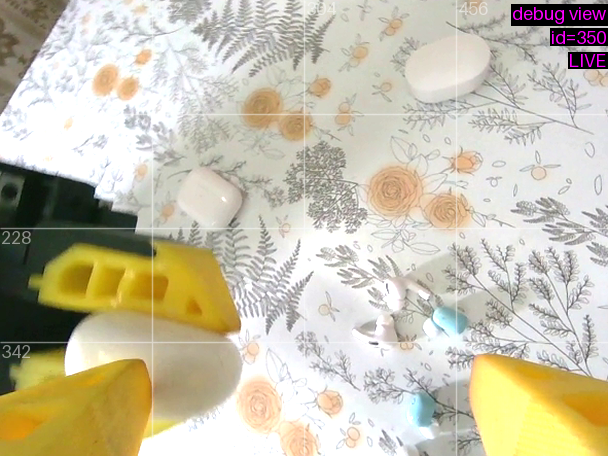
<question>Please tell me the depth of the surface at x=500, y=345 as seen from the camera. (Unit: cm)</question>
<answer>25.9 cm</answer>
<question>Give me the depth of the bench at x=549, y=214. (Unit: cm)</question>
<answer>26.3 cm</answer>
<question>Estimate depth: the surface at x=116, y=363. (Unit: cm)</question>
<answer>8.6 cm</answer>
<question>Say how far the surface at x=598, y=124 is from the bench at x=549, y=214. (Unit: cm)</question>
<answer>6.9 cm</answer>
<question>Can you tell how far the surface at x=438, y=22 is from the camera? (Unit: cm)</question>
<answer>32.0 cm</answer>
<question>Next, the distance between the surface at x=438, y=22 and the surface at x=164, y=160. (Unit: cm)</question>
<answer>27.8 cm</answer>
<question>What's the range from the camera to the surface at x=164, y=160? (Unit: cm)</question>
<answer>39.7 cm</answer>
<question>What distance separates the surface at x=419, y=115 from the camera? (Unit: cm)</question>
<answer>31.0 cm</answer>
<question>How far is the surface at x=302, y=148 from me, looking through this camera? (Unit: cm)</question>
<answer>34.2 cm</answer>
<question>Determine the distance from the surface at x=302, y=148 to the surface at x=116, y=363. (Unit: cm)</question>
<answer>27.6 cm</answer>
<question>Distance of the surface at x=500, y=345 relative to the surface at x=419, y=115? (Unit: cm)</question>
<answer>17.5 cm</answer>
